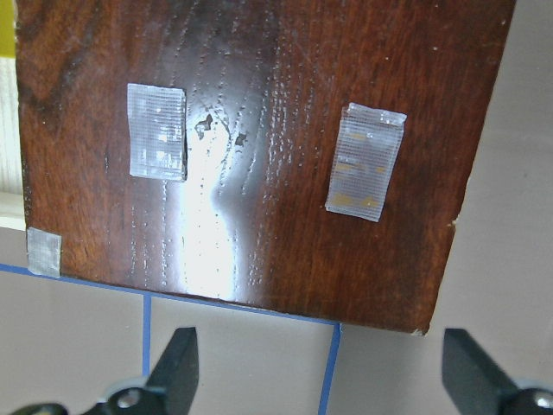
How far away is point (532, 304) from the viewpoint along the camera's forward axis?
444 mm

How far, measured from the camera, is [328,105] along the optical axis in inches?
8.25

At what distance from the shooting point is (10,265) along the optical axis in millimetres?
502

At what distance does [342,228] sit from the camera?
0.228 metres

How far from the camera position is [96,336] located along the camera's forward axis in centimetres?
51.8

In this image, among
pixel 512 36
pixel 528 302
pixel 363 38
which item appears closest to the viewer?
pixel 363 38

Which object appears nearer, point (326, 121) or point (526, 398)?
point (526, 398)

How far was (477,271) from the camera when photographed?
0.439 meters

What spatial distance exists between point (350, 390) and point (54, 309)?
0.389 meters

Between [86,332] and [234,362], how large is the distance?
0.196 meters

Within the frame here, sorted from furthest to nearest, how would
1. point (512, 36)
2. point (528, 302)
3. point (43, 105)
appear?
point (528, 302)
point (512, 36)
point (43, 105)

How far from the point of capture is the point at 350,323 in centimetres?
24.5

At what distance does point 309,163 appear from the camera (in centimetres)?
21.9

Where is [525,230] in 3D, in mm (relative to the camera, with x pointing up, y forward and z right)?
(-22, 420, 259)

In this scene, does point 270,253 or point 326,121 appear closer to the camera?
point 326,121

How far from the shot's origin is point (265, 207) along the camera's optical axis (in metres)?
0.229

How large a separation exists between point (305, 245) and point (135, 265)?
0.106 metres

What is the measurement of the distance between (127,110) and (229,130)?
0.188 ft

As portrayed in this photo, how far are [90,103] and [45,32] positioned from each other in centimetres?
4.3

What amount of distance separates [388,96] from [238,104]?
7.8 centimetres

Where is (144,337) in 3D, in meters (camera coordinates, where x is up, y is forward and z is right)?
(-0.164, 0.510, -0.171)

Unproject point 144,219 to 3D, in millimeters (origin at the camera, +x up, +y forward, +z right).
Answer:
(-6, 238, -80)

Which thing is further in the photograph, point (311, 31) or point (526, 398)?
point (311, 31)
